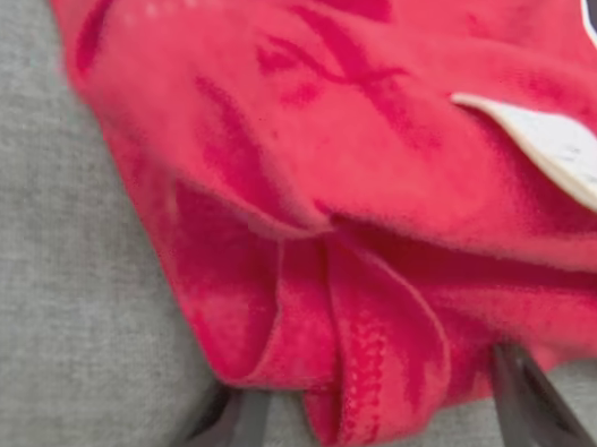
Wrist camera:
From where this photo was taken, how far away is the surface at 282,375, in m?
0.083 metres
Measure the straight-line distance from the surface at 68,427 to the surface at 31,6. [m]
0.074 metres
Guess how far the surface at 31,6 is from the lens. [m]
0.109 metres
